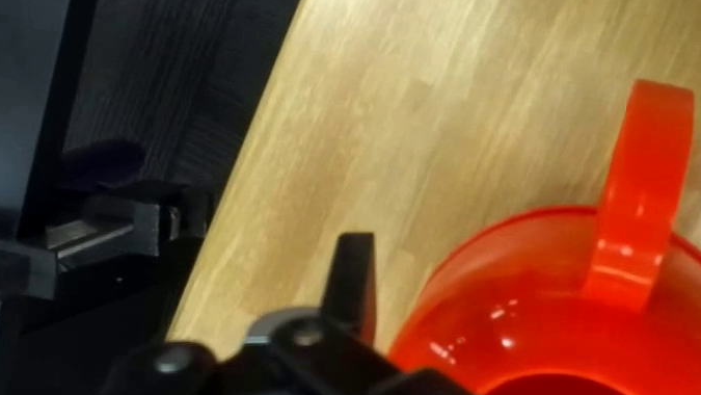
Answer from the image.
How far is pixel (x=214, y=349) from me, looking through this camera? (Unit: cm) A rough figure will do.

28 centimeters

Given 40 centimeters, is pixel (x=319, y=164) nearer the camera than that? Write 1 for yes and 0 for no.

1

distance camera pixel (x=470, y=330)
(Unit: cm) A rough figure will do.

17 centimeters

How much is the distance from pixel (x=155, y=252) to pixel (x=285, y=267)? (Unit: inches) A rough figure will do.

3 inches

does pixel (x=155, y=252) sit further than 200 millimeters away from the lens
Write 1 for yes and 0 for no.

1

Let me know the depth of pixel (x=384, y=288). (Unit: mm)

258 millimeters

